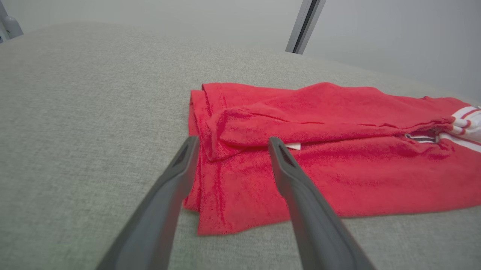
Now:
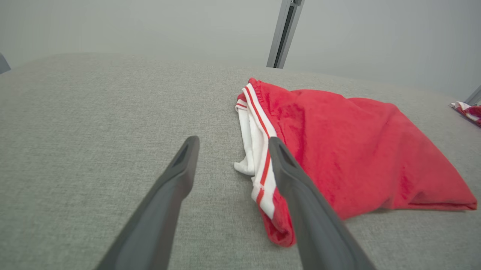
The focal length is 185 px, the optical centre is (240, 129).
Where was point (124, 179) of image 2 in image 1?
[147, 149]
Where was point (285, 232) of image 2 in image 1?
hidden
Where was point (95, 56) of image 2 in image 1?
[113, 26]
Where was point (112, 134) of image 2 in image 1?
[133, 103]
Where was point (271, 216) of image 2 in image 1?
hidden
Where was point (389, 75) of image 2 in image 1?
[410, 74]
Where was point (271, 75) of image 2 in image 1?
[294, 59]
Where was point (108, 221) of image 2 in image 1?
[131, 189]
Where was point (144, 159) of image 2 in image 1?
[168, 130]
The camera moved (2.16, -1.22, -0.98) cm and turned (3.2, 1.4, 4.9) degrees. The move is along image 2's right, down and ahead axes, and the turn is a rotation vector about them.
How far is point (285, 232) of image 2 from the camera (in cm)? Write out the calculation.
Match in image 1: hidden, so can't triangulate
Depth by eye ≈ 12.3 cm
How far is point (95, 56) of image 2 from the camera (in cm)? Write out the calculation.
Match in image 1: (113, 26)
Lens distortion: small
Corrected for the turn = (113, 26) rotated by (-3.2, -1.4, -4.9) degrees = (102, 49)
Parallax in x = 102 - 95 = 7 px, too small to triangulate
Depth by eye ≈ 34.9 cm
